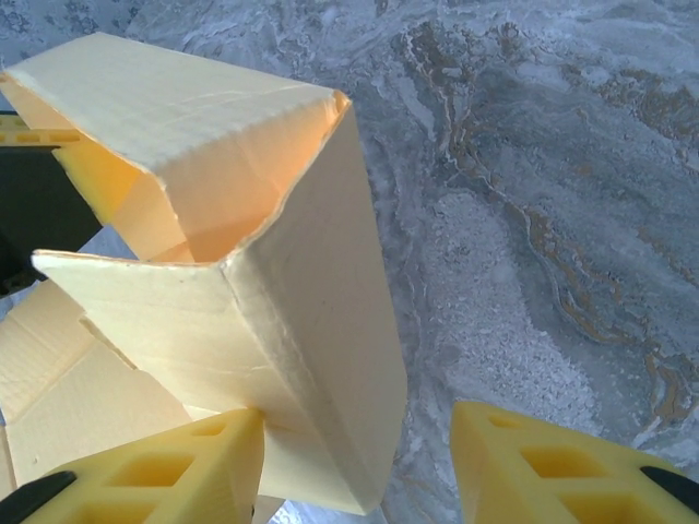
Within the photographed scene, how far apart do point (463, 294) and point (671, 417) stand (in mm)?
110

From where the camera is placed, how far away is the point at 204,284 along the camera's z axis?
61mm

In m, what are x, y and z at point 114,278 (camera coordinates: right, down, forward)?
(-0.039, 0.003, 0.069)

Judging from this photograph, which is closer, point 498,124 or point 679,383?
point 679,383

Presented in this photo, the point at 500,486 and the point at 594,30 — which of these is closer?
the point at 500,486

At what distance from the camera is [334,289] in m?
0.082

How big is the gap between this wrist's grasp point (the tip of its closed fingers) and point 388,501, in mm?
164

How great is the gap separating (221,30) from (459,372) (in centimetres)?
45.4

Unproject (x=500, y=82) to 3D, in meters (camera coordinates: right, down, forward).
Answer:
(0.101, -0.122, 0.286)

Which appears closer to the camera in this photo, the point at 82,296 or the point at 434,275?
the point at 82,296

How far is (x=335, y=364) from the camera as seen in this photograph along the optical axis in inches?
3.30

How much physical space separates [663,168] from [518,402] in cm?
14.5

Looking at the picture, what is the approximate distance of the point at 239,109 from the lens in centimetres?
8.5

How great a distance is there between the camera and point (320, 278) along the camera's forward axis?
3.03 inches

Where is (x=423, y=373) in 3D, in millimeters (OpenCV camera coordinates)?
(41, 63, 242)

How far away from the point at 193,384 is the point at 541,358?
0.607 feet

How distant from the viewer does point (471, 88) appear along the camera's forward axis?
29.5cm

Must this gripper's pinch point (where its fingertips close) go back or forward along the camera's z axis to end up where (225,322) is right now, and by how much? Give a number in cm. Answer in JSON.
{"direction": "back", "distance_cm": 2.7}

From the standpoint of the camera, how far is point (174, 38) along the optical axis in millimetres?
522

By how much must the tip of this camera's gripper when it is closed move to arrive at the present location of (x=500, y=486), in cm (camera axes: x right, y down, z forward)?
(2.2, -0.1, -2.9)

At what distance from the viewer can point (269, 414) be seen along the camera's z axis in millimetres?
87

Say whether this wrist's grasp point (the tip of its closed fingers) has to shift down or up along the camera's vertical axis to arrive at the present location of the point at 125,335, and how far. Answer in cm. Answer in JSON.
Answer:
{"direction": "up", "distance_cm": 2.1}

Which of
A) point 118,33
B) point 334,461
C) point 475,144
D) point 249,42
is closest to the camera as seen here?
point 334,461

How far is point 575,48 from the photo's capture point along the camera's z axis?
27.0 centimetres

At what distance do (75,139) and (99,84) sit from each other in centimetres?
7.3

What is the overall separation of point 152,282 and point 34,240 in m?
0.139

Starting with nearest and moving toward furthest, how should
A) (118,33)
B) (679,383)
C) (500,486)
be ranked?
(500,486)
(679,383)
(118,33)
